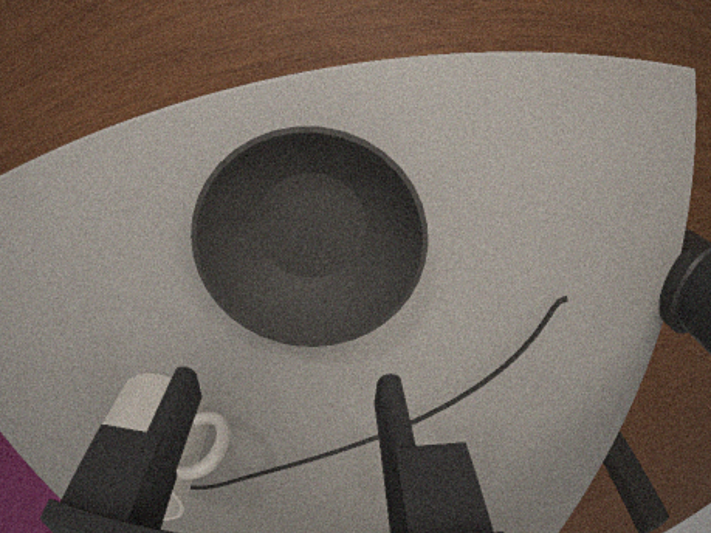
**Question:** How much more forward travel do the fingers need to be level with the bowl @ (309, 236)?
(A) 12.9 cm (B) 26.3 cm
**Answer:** (A) 12.9 cm

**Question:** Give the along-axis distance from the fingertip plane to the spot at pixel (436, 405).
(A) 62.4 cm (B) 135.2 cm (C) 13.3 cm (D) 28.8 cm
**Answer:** (C) 13.3 cm

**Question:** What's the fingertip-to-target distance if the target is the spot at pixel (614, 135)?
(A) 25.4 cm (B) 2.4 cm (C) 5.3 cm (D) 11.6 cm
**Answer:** (A) 25.4 cm

